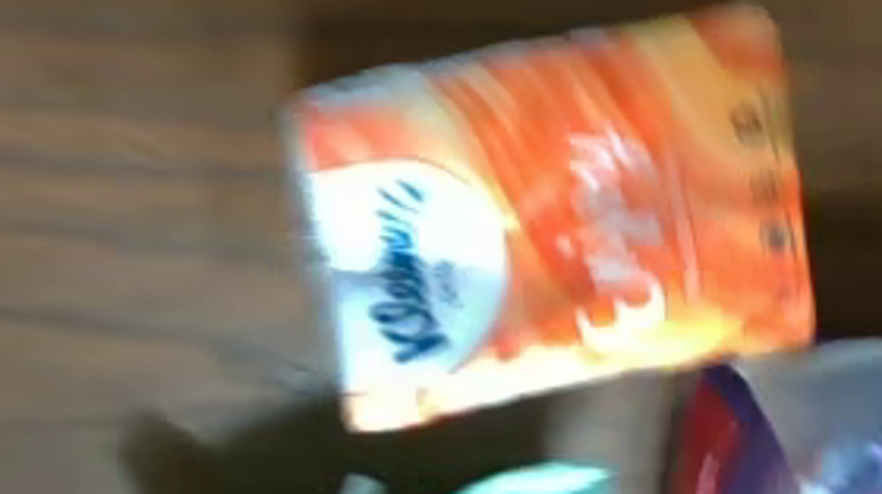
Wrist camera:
1. Determine whether the small orange packet is narrower than 2 cm.
no
2. How long is the small orange packet at its longest point, in cm? Roughly is fine. Just the number.
7
